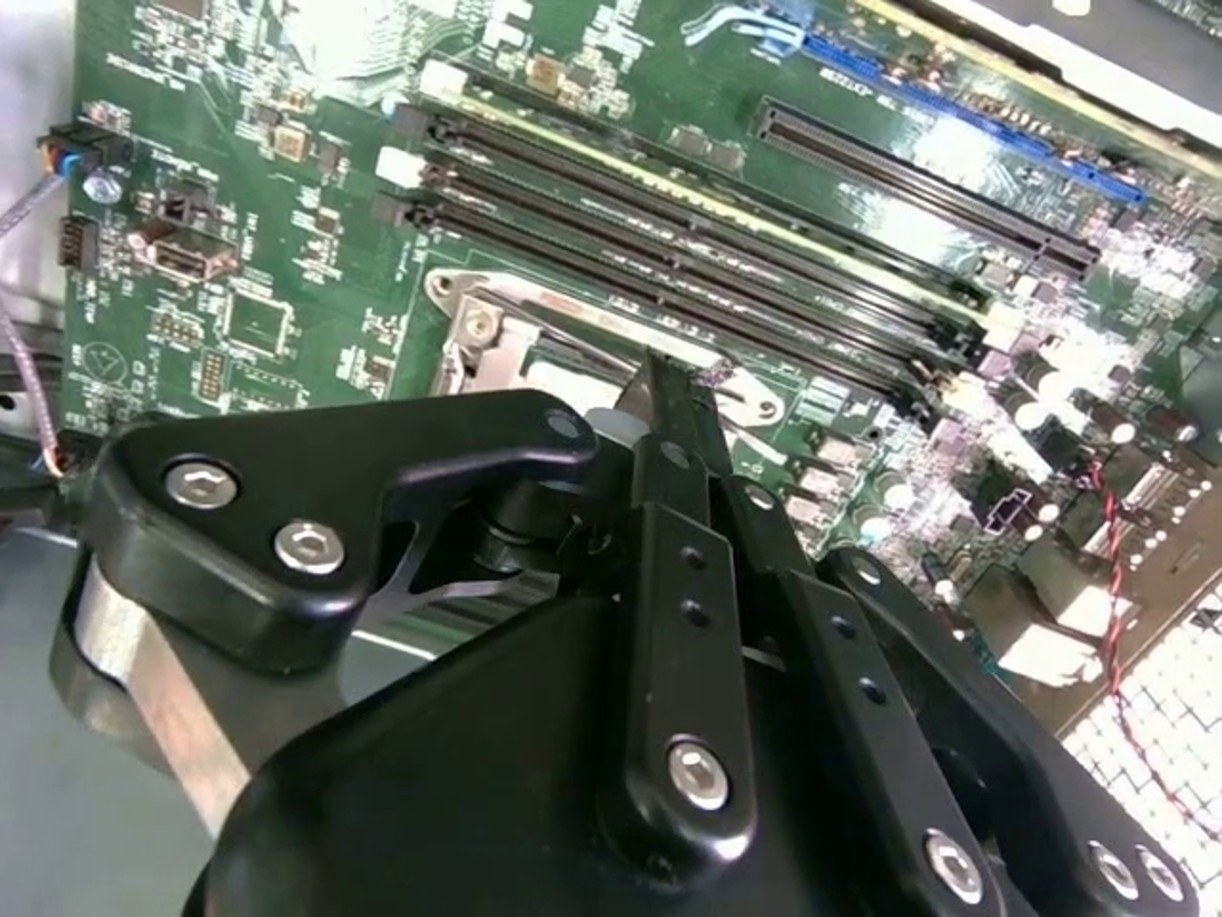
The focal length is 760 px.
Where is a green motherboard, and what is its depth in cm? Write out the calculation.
Location: (875, 220)
Edges: (135, 153), (1191, 343)
Apparent size = sqrt((1191 - 135)**2 + (343 - 153)**2) = 1073 px
Physical size ~ 27.7 cm
Depth = focal length * physical size / apparent size = 760 * 27.7 / 1073 = 19.6 cm
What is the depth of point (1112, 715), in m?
0.21
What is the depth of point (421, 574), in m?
0.10
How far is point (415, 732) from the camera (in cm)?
6.3
